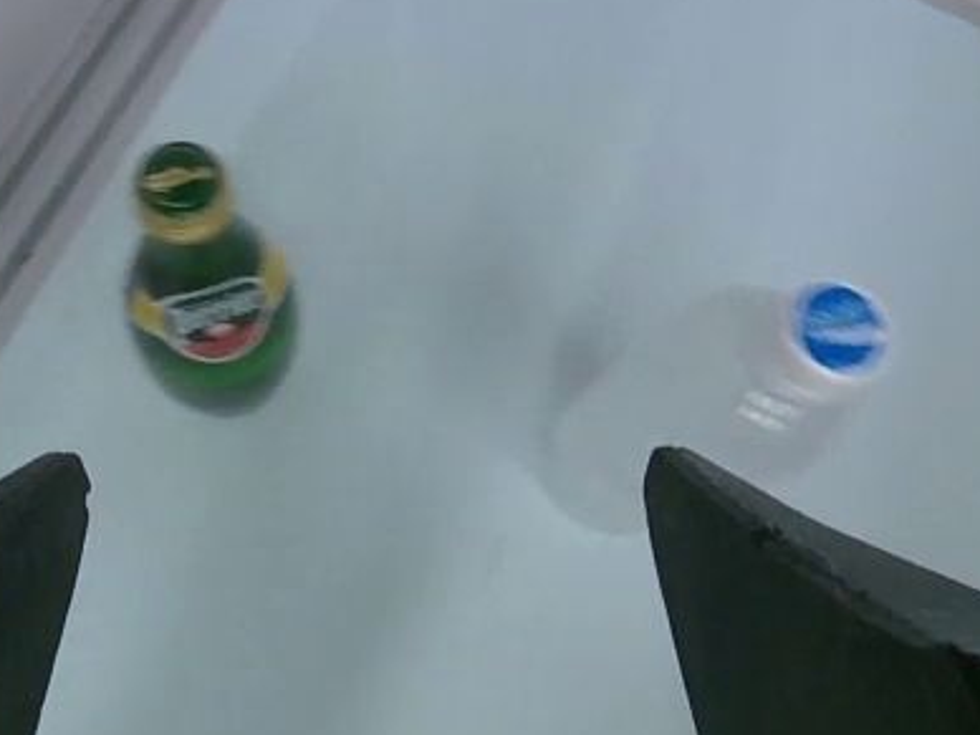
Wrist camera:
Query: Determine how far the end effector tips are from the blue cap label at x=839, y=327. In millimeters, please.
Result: around 170 millimeters
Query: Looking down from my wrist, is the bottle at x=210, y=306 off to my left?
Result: yes
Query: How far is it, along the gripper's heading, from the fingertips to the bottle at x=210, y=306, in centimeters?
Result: around 14.3 centimeters
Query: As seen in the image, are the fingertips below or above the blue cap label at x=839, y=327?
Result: below
